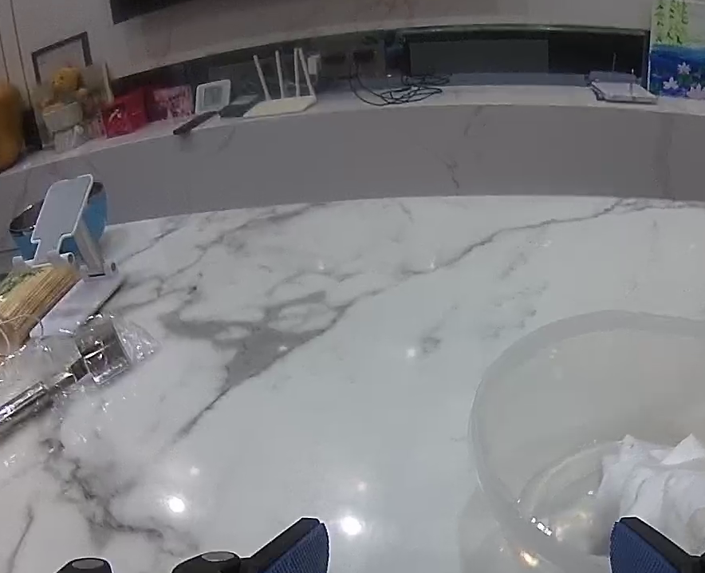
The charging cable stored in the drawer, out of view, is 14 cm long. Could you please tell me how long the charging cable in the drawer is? 14 cm
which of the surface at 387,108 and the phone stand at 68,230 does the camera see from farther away The surface at 387,108.
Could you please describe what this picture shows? A gripper's fingertips reach over a glossy marble-patterned table with a translucent container on the right, assorted items on the left, and a shelf holding a router and cables behind.
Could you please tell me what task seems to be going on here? The gripper seems to be handling the white, crumpled item in the container.
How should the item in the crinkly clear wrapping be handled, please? Grip it gently but firmly; the wrapping may slip.
